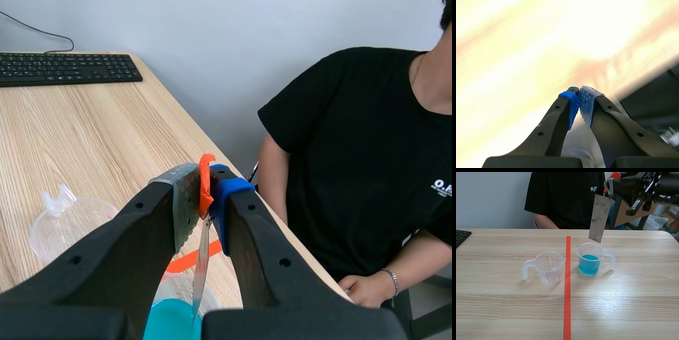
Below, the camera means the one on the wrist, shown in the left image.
Prompt: Say the depth of the strip at (185, 262). Answer in cm. No need to be exact.
Response: about 42 centimeters

Prompt: Is the blue liquid at (173, 322) less than 64 centimeters from the camera? True or false?
Response: true

Prompt: What depth would a depth sensor at the camera report for point (62, 114) in cm? No need to be exact.
Response: about 56 centimeters

Prompt: Find how much deeper point (437, 286) is than point (46, 55) in this image. Answer in cm. No need to be exact.
Response: about 91 centimeters

Prompt: Can you estimate how far the blue liquid at (173, 322) is from the strip at (185, 262) in cm? No need to be exact.
Response: about 9 centimeters

Prompt: Estimate how far from the lens point (68, 186) is. Answer in cm. No need to be exact.
Response: about 45 centimeters

Prompt: ok so point (405, 299) and point (360, 71), which one is further away from the camera in this shot
Response: point (405, 299)

